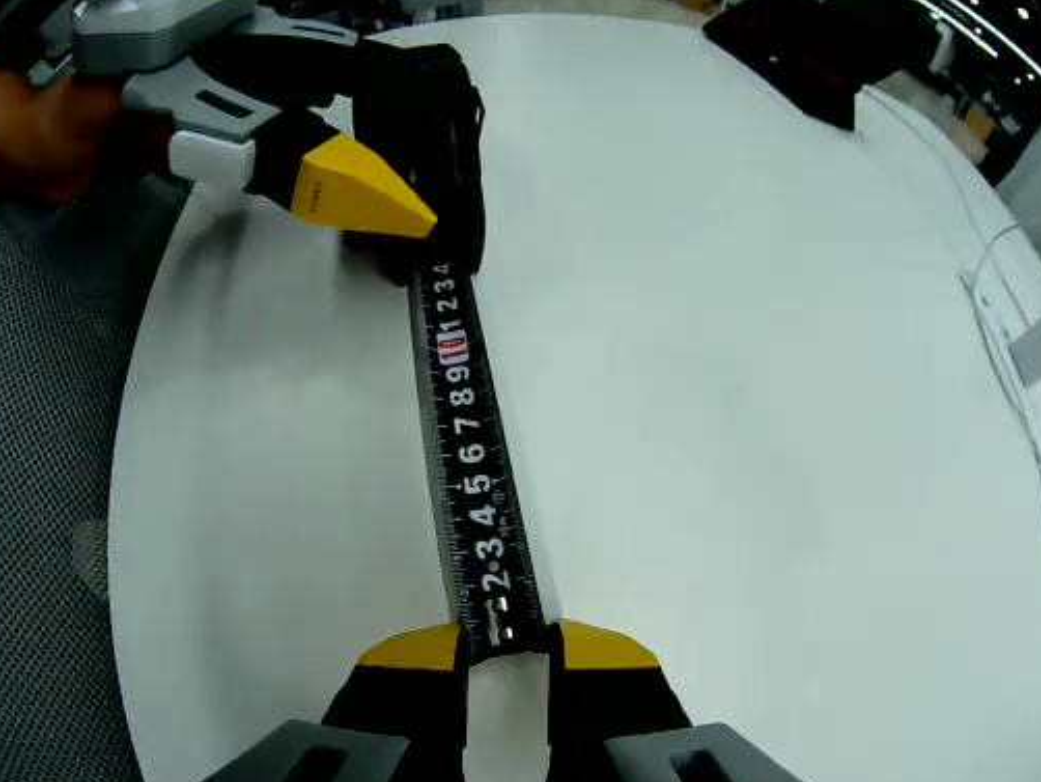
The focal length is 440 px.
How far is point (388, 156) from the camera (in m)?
0.142
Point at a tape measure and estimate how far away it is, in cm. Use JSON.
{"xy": [477, 515], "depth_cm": 12.1}
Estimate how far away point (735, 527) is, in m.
0.135
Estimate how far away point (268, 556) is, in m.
0.136
